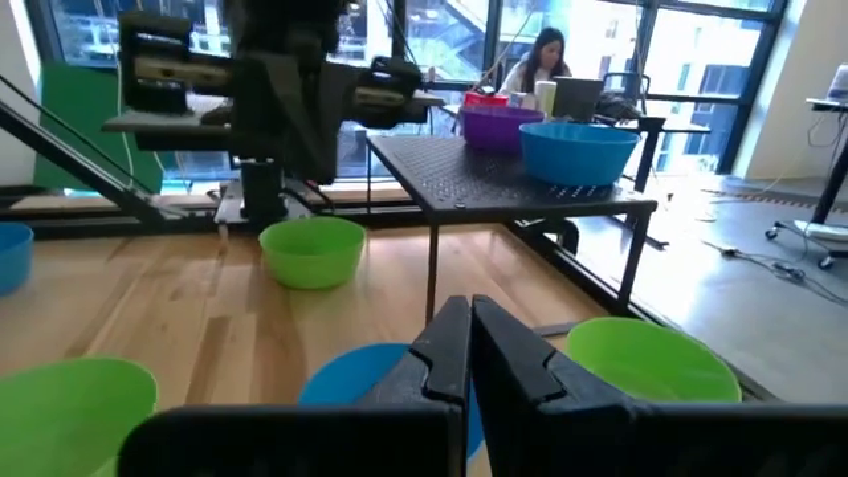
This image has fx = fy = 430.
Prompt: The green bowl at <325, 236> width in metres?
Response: 0.104 m

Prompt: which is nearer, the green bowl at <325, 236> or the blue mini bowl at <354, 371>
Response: The blue mini bowl

